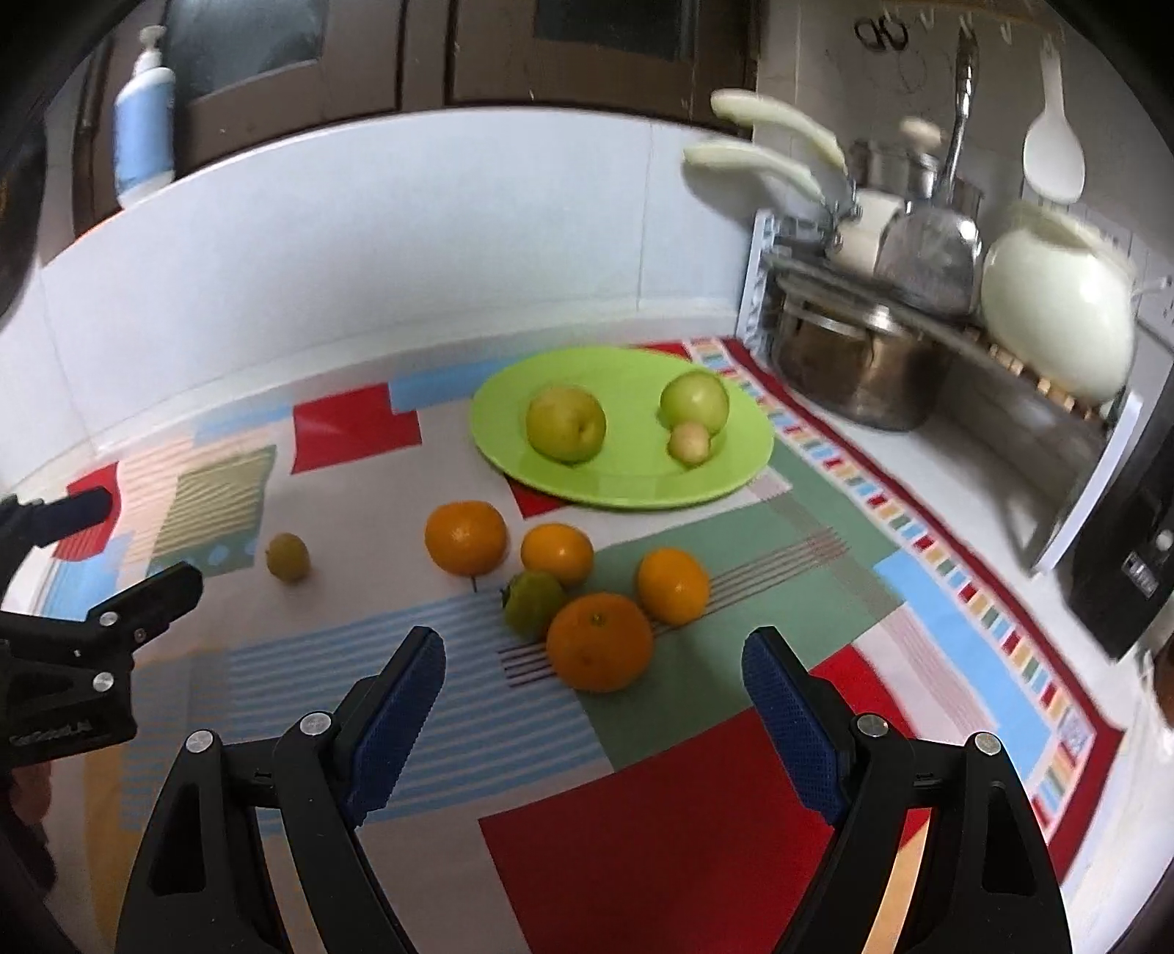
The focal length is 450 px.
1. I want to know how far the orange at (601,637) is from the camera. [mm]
165mm
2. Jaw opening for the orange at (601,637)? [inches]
1.6in
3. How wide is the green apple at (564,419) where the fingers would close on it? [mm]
49mm
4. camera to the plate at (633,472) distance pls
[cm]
28.7cm
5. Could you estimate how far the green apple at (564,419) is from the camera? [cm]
26.5cm
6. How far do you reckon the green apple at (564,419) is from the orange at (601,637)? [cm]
14.3cm
